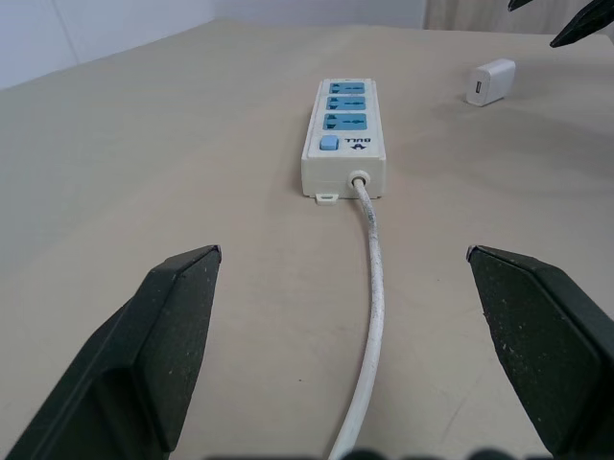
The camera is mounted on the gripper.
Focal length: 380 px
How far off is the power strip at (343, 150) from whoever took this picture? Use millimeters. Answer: I'd estimate 246 mm.
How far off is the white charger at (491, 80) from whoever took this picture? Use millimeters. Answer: I'd estimate 365 mm.
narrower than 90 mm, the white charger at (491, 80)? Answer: Yes
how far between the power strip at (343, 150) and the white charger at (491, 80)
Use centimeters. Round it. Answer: That's roughly 22 cm.
